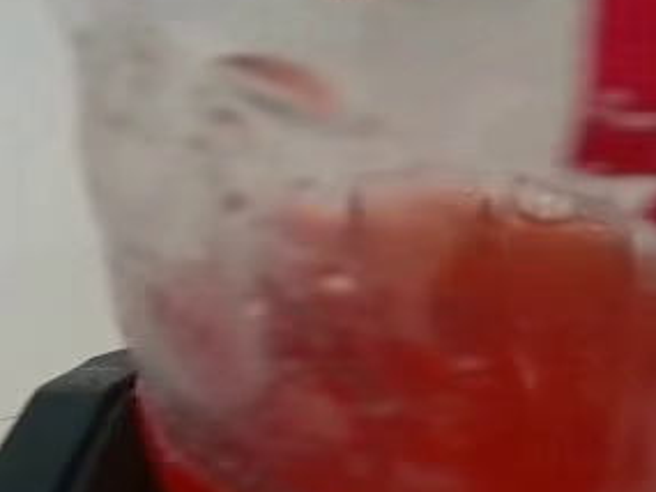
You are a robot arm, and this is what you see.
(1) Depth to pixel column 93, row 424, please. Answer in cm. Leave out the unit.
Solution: 7.3
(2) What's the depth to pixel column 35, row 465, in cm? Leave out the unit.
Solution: 6.9
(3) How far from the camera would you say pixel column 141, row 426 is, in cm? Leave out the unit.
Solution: 7.8
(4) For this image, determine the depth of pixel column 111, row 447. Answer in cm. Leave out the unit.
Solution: 7.3
